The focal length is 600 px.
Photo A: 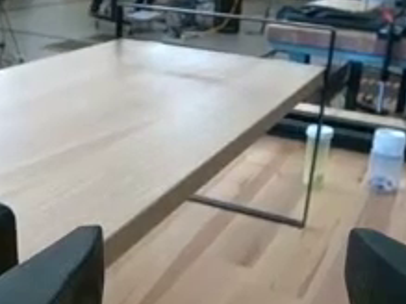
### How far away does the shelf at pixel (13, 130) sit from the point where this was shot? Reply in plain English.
The camera is separated from the shelf at pixel (13, 130) by 30.1 centimeters.

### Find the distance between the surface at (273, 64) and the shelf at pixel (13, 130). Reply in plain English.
The distance from the surface at (273, 64) to the shelf at pixel (13, 130) is 25.1 centimeters.

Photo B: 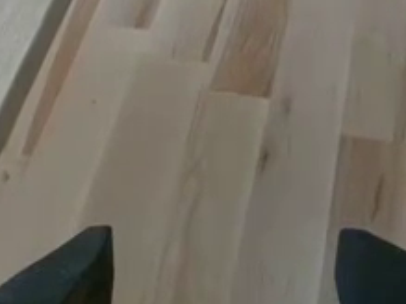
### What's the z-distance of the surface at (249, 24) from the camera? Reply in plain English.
The image puts the surface at (249, 24) at a depth of 40.5 centimeters.

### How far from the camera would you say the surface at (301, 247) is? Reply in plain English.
Relative to the camera, the surface at (301, 247) sits at a depth of 32.1 centimeters.

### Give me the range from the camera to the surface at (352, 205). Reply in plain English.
Measured from the camera, the surface at (352, 205) is 33.1 centimeters away.

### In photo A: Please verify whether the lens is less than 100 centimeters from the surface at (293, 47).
nope

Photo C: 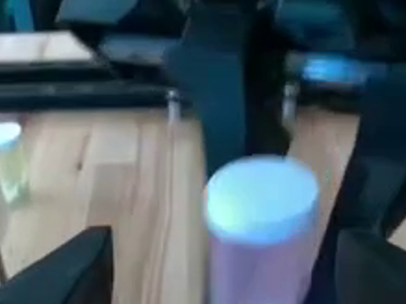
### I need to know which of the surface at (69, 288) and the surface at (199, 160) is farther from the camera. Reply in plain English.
As for the surface at (69, 288) and the surface at (199, 160), the farther away is the surface at (199, 160).

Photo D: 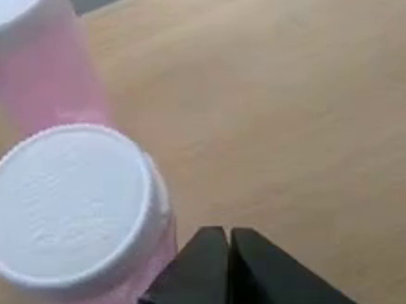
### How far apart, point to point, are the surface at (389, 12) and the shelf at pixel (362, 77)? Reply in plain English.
Between the surface at (389, 12) and the shelf at pixel (362, 77), the distance is 2.5 centimeters.

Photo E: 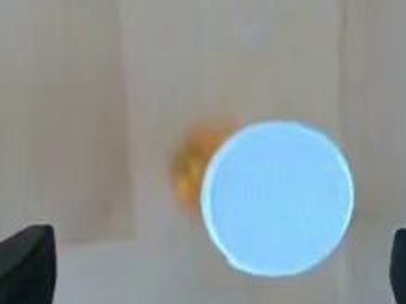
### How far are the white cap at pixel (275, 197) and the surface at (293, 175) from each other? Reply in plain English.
The 3D distance between the white cap at pixel (275, 197) and the surface at (293, 175) comes to 0.9 centimeters.

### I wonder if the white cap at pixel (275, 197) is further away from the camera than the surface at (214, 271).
nope

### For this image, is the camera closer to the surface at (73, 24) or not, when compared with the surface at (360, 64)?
yep

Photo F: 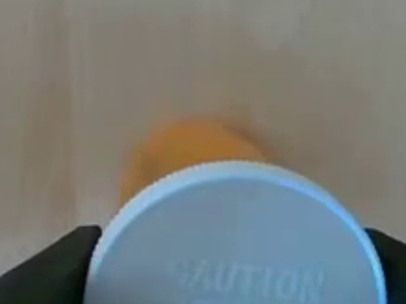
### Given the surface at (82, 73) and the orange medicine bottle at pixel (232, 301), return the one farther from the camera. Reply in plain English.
Ranking the surface at (82, 73) and the orange medicine bottle at pixel (232, 301) by depth, the farther comes out as the surface at (82, 73).

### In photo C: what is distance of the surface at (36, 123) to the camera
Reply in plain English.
In camera coordinates, the surface at (36, 123) has a depth of 55.9 centimeters.

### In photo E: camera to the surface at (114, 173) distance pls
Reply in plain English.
The range from the camera to the surface at (114, 173) is 24.2 centimeters.

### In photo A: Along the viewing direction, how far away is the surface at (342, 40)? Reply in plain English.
The surface at (342, 40) sits 170.8 centimeters from the camera.

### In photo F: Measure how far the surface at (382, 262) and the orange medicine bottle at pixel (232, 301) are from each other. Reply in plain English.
The distance separating the surface at (382, 262) and the orange medicine bottle at pixel (232, 301) is roughly 2.4 centimeters.

